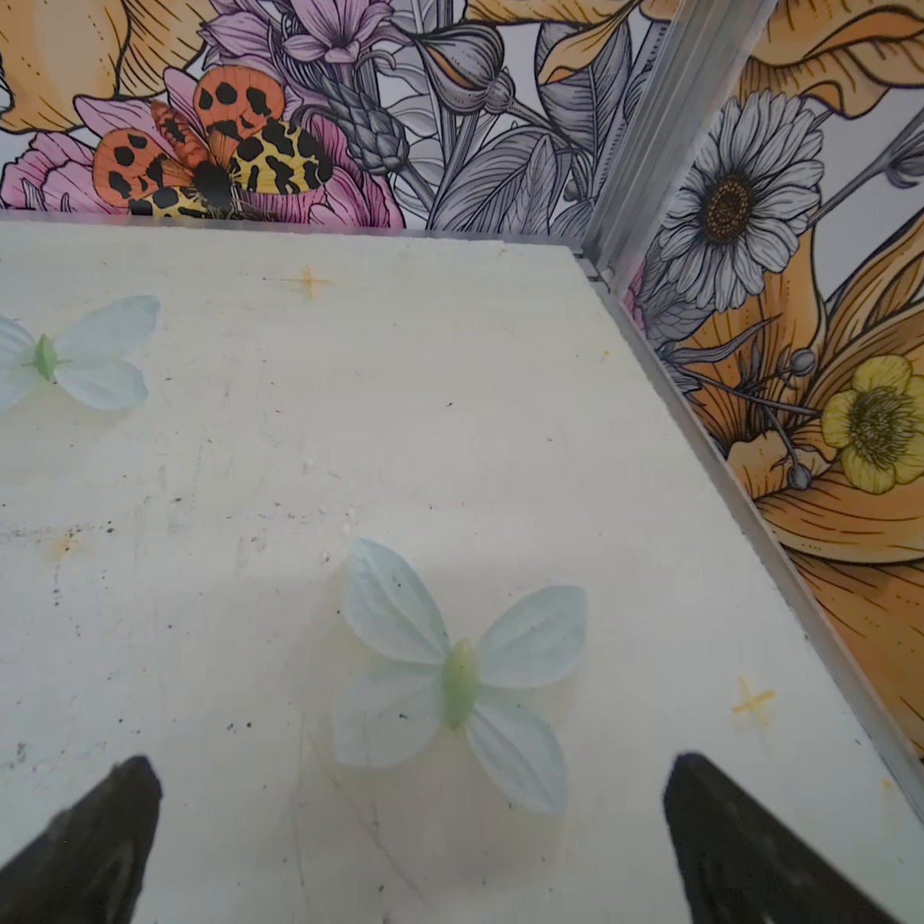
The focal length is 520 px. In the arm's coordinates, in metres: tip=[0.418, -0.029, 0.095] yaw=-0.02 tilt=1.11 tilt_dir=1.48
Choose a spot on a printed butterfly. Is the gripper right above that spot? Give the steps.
Printed butterfly: pixel (236, 148)
Where the gripper would land: (369, 832)
Gap right in the picture ≈ -0.105 m
Gap up in the picture ≈ 0.354 m
Picture right, in the arm's axes = (cos(yaw), sin(yaw)) = (cos(-0.02), sin(-0.02)) = (1.000, -0.020)
Picture up, in the arm's axes = (-sin(yaw), cos(yaw)) = (0.020, 1.000)
Move = gap right × picture right + gap up × picture up = -0.105 × (1.000, -0.020) + 0.354 × (0.020, 1.000) = (-0.098, 0.356) m
New position = tip + move = (0.418, -0.029) + (-0.098, 0.356) = (0.320, 0.327) m
Length of the move = √((-0.098)² + 0.356²) = 0.369 m
Lined up (within 0.02 m)? 0.369 ≥ 0.02, so no
